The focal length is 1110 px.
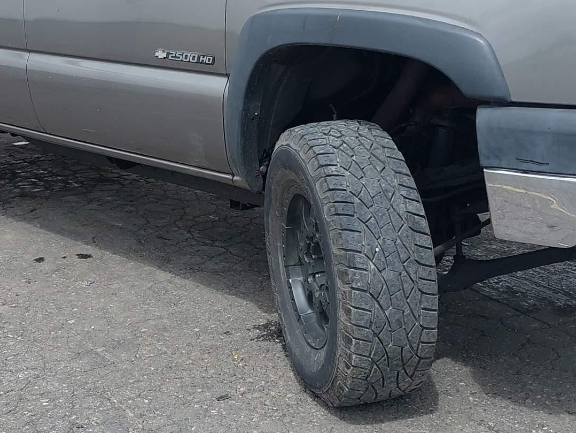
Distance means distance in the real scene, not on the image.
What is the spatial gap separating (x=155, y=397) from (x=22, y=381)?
0.48 metres

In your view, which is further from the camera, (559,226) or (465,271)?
(465,271)

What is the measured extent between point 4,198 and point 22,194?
119 millimetres

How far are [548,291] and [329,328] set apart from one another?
4.85 ft

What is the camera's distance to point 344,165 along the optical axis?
126 inches

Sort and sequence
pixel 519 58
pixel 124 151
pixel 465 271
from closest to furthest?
pixel 519 58
pixel 465 271
pixel 124 151

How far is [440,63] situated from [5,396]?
1.74m

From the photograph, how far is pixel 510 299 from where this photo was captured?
4.41 metres

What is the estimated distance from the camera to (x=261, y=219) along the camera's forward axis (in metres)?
5.58

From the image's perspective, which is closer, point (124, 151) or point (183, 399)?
point (183, 399)

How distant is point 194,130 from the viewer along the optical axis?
3.91 m

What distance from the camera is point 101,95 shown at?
4.27 metres

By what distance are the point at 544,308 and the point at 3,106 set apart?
248 cm

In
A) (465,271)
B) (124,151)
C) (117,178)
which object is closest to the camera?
(465,271)

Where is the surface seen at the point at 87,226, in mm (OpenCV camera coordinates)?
(-995, 47, 5478)

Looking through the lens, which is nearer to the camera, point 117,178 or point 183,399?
point 183,399

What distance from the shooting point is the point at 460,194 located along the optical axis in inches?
146

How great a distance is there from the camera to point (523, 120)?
291 centimetres

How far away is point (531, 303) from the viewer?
436 centimetres

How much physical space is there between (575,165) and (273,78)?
1156mm

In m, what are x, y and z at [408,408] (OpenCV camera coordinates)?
(0.36, 0.58, 3.46)

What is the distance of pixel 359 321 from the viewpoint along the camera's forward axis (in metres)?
3.14

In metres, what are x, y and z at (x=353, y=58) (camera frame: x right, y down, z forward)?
(0.21, -0.52, 3.64)
